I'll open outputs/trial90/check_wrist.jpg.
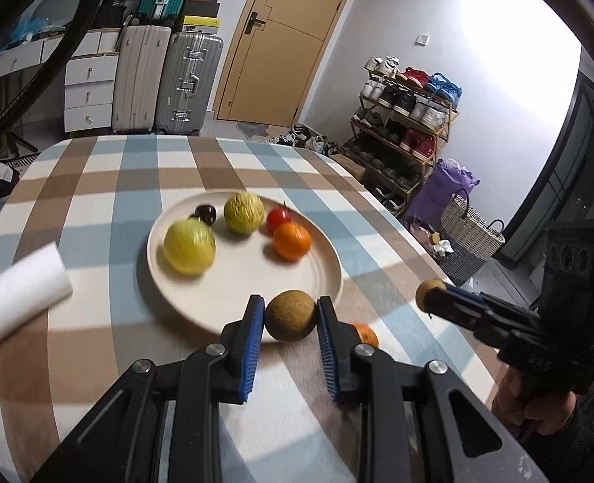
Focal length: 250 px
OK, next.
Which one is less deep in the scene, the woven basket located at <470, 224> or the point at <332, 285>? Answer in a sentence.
That's the point at <332, 285>.
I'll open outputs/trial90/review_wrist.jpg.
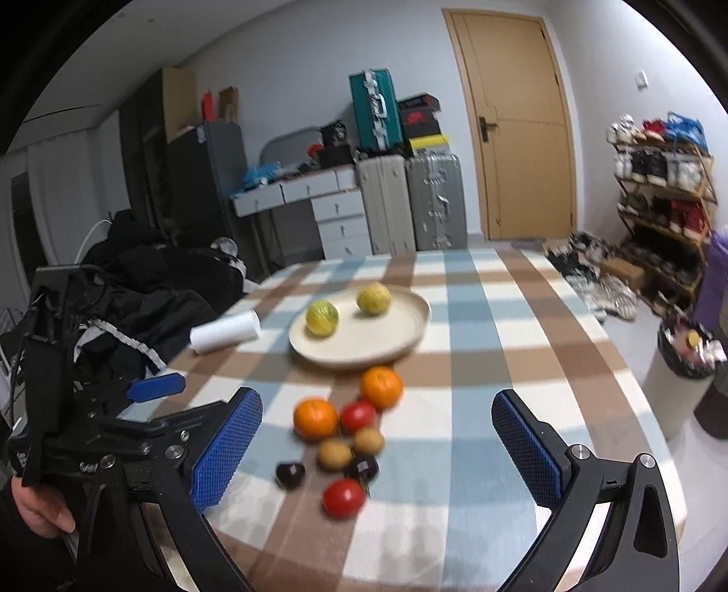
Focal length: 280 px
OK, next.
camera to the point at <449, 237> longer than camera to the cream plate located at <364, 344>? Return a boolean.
True
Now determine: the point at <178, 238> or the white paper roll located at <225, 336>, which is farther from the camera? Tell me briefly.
The point at <178, 238>, I'd say.
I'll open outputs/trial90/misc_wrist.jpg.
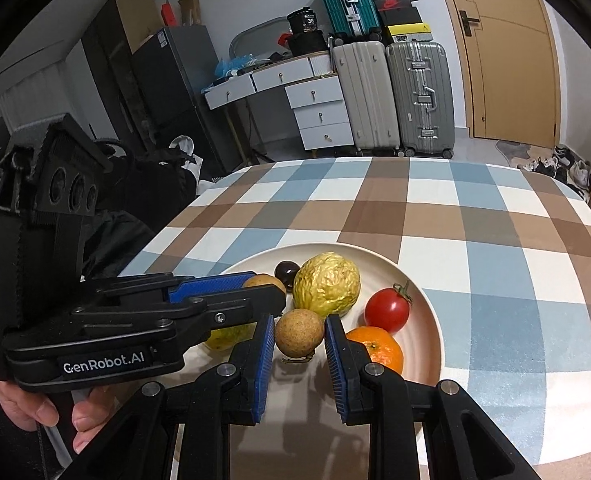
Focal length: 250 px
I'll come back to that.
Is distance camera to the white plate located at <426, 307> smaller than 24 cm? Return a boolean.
True
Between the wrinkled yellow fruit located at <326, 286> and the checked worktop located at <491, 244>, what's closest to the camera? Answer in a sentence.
The closer one is the wrinkled yellow fruit.
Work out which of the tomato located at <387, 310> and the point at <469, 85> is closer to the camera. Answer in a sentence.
The tomato located at <387, 310> is closest.
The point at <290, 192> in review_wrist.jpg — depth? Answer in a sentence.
I'd say 176 cm.
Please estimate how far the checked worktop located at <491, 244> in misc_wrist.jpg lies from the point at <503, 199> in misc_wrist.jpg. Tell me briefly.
Close to 10 cm.
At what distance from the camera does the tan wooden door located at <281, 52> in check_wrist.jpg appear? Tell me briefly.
Roughly 183 cm from the viewpoint.
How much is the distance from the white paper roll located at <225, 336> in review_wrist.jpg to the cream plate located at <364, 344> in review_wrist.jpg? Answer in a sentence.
I'd say 24 cm.
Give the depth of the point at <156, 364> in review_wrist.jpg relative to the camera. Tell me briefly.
56 cm.
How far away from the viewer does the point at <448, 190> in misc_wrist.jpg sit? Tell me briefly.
27 cm.
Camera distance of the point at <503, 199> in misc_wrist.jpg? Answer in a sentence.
I'd say 23 cm.
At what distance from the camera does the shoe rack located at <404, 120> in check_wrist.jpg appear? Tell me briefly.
146 cm or so.
